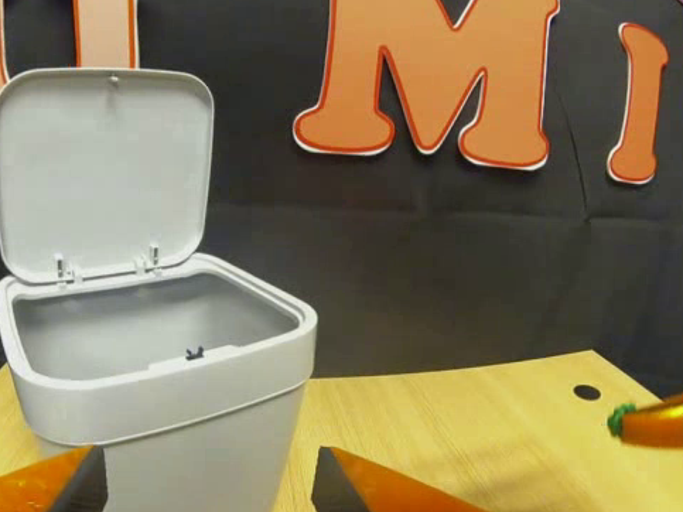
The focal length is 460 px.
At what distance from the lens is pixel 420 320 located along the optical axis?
65.7cm

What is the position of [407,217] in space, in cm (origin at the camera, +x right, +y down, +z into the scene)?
(8.7, -5.5, 58.1)

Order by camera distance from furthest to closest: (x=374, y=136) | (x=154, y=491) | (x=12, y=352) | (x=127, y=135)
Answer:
(x=374, y=136) > (x=127, y=135) > (x=154, y=491) > (x=12, y=352)

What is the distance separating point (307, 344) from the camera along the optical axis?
0.306 metres

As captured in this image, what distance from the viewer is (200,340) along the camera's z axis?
1.467ft

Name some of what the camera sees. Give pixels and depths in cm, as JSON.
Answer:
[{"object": "wooden desktop", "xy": [475, 432], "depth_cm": 55.2}, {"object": "grey bin", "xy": [164, 403], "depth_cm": 23.3}]

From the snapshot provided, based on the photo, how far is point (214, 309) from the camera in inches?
17.03

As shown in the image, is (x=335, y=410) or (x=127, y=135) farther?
(x=335, y=410)

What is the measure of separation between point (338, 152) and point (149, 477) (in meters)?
0.426

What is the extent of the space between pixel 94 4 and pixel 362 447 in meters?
0.657

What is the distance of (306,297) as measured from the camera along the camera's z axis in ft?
1.949

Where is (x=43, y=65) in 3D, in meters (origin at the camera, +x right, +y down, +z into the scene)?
(-0.320, -0.250, 0.384)

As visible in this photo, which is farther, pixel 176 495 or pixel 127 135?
pixel 127 135

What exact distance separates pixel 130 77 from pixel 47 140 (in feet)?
0.315

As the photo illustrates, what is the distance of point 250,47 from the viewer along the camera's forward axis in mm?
443

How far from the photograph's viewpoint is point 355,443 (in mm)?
520

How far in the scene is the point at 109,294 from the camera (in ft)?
1.235

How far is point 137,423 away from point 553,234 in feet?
2.108
